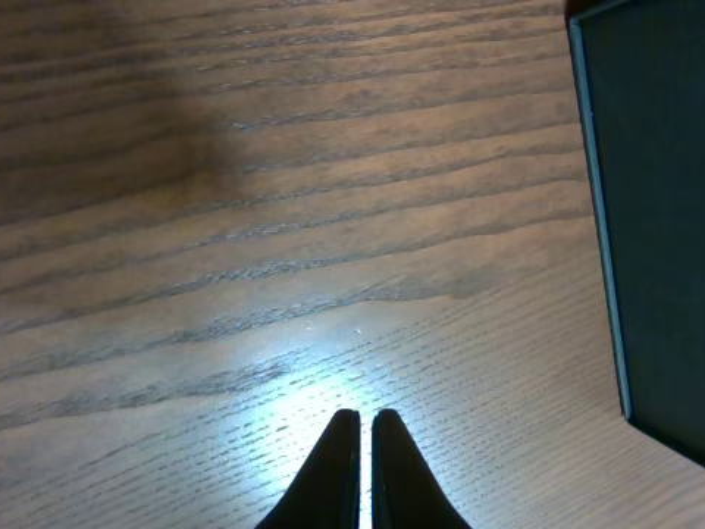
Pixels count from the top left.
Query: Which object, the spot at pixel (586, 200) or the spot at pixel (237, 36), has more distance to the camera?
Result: The more distant is the spot at pixel (586, 200).
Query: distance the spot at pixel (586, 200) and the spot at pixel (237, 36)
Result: Somewhere around 144 mm.
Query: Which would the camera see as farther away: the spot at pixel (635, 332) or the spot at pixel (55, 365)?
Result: I'd go with the spot at pixel (635, 332).
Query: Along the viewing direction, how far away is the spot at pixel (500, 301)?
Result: Depth: 184 mm.
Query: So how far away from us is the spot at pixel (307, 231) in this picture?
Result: That's 153 mm.
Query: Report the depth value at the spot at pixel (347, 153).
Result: I'd say 153 mm.
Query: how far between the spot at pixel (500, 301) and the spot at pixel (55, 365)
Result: approx 150 mm
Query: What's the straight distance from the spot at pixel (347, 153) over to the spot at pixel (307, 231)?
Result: About 28 mm apart.
